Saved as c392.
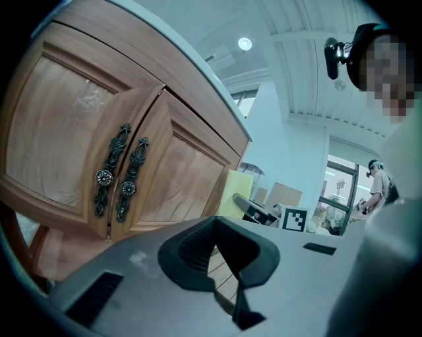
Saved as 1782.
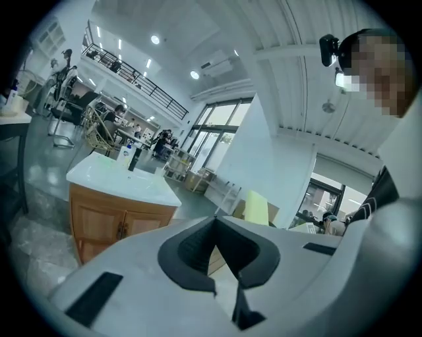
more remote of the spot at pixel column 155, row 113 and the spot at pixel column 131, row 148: the spot at pixel column 155, row 113
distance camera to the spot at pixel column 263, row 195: 2140 mm
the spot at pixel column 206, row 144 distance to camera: 4402 mm
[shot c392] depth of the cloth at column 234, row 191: 278 mm
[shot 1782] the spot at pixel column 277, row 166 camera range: 2145 mm
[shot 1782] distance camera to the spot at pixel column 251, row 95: 3581 mm
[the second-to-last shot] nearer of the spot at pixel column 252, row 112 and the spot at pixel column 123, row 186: the spot at pixel column 123, row 186
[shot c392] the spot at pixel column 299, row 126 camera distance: 1938 mm
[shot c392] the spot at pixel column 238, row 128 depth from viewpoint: 264 mm
